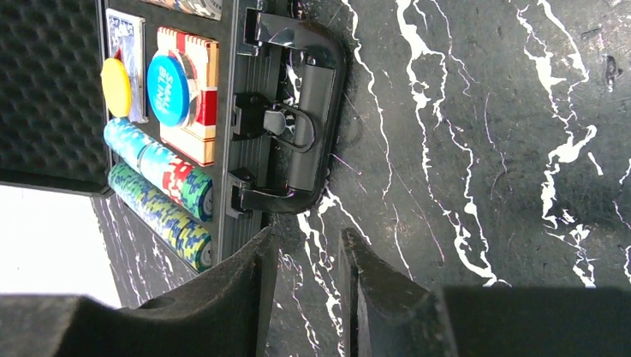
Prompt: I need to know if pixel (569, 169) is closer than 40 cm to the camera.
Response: Yes

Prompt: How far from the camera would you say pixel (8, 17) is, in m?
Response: 0.40 m

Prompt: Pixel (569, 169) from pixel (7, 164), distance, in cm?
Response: 58 cm

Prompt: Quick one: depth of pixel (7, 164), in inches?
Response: 18 in

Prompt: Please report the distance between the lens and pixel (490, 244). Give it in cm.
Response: 20 cm

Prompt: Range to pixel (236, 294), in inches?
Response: 3 in

